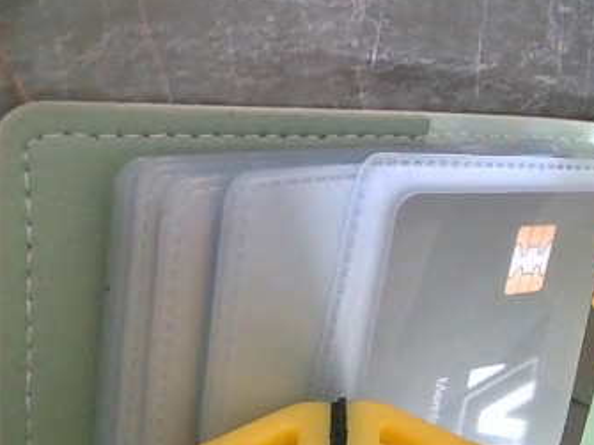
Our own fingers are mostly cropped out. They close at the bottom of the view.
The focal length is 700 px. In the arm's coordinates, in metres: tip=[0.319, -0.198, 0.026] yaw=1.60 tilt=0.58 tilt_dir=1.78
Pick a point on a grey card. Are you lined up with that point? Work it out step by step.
Grey card: pixel (506, 311)
Spot straight below the gripper: (283, 378)
Offset right in the picture ≈ 0.032 m
Offset up in the picture ≈ 0.007 m
Picture right, in the arm's axes = (cos(yaw), sin(yaw)) = (cos(1.60), sin(1.60)) = (-0.029, 1.000)
Picture up, in the arm's axes = (-sin(yaw), cos(yaw)) = (-1.000, -0.029)
Move = offset right * picture right + offset up * picture up = 0.032 * (-0.029, 1.000) + 0.007 * (-1.000, -0.029) = (-0.008, 0.032) m
Target = tip + move = (0.319, -0.198) + (-0.008, 0.032) = (0.311, -0.166) m
Distance to move = sqrt((-0.008)^2 + 0.032^2) = 0.033 m
Lined up (within 0.02 m)? 0.033 >= 0.02, so no
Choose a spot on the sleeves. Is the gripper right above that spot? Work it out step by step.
Sleeves: pixel (281, 302)
Spot straight below the gripper: (283, 378)
Offset right in the picture ≈ -0.004 m
Offset up in the picture ≈ 0.019 m
Picture right, in the arm's axes = (cos(yaw), sin(yaw)) = (cos(1.60), sin(1.60)) = (-0.029, 1.000)
Picture up, in the arm's axes = (-sin(yaw), cos(yaw)) = (-1.000, -0.029)
Move = offset right * picture right + offset up * picture up = -0.004 * (-0.029, 1.000) + 0.019 * (-1.000, -0.029) = (-0.019, -0.005) m
Target = tip + move = (0.319, -0.198) + (-0.019, -0.005) = (0.300, -0.203) m
Distance to move = sqrt((-0.019)^2 + (-0.005)^2) = 0.01965 m
Lined up (within 0.02 m)? 0.01965 < 0.02, so yes
